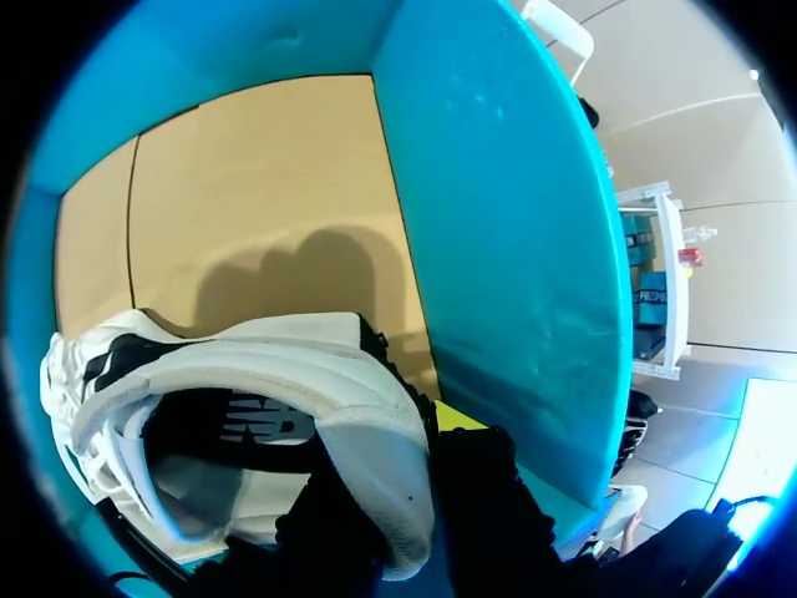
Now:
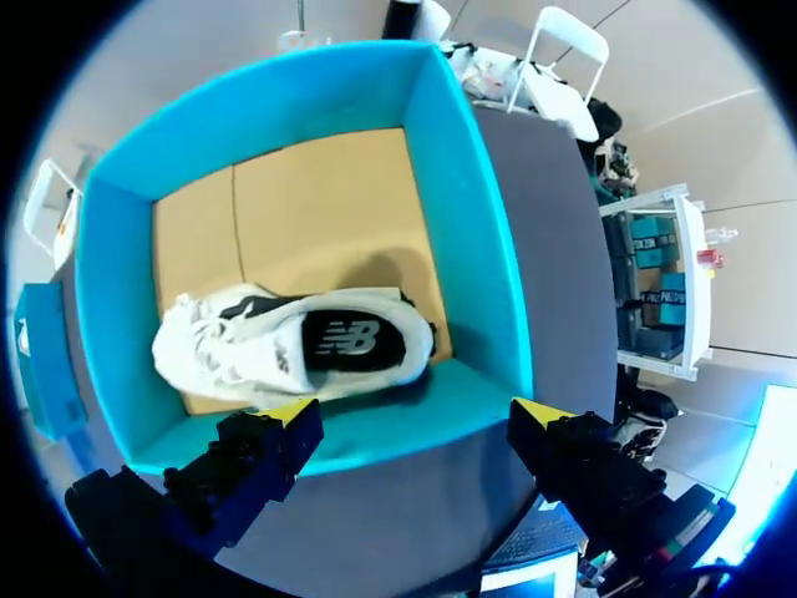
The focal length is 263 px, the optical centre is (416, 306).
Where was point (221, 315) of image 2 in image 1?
[84, 373]
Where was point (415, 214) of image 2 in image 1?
[383, 192]
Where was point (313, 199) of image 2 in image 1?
[225, 173]
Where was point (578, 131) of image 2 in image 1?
hidden
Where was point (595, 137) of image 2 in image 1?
hidden
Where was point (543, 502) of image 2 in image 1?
hidden
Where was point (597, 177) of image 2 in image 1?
hidden
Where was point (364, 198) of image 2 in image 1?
[302, 167]
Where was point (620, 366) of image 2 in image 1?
hidden
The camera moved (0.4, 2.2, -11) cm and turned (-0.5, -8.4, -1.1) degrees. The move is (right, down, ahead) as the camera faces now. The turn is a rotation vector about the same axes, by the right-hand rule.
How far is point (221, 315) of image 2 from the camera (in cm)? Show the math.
In image 1: (84, 373)
Lens distortion: too large to triangulate
Depth ≈ 16.9 cm
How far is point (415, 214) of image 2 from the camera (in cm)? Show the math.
In image 1: (383, 192)
Lens distortion: too large to triangulate
Depth ≈ 27.6 cm
